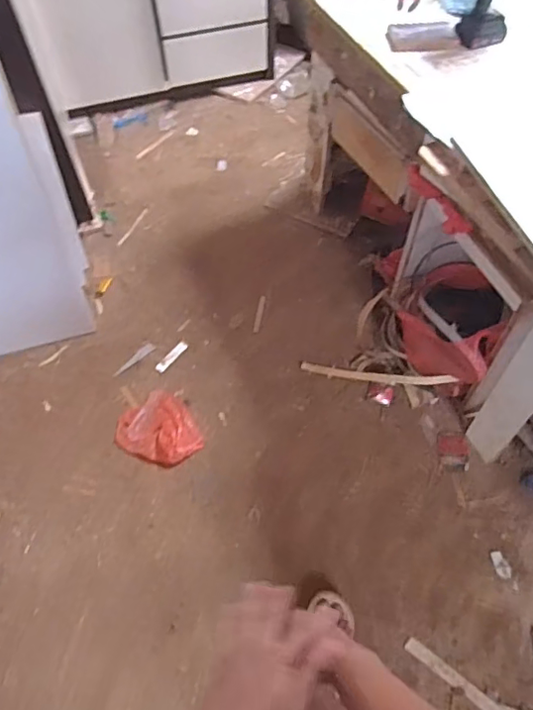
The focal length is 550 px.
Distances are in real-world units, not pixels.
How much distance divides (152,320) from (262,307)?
397mm

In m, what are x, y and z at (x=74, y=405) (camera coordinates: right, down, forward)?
(-0.612, 0.161, 1.785)

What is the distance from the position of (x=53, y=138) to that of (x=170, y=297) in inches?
25.39

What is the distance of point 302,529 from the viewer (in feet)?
5.069

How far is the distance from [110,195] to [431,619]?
211.2cm

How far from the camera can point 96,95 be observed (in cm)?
259.2

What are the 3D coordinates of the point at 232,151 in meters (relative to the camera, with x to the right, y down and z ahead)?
(-0.157, -0.944, 2.540)

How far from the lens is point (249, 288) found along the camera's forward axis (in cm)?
205.1

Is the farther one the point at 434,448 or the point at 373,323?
the point at 373,323

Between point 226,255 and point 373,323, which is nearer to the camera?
point 373,323

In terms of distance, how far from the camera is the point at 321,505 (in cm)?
157.4

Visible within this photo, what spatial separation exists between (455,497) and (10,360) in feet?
4.970

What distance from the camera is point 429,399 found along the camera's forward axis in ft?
5.646

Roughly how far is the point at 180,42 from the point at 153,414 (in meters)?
1.849

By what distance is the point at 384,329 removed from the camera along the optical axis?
6.004ft

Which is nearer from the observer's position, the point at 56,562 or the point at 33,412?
the point at 56,562

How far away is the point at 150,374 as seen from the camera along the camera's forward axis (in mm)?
1844

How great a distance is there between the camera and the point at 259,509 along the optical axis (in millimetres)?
1576

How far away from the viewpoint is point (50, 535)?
1575 mm

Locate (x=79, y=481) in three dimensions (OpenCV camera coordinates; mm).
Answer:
(-552, 375, 1654)

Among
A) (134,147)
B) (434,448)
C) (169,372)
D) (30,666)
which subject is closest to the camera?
(30,666)

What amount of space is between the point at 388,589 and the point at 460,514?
0.301 metres

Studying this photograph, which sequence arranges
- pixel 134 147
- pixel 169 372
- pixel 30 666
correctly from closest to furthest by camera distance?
pixel 30 666 → pixel 169 372 → pixel 134 147
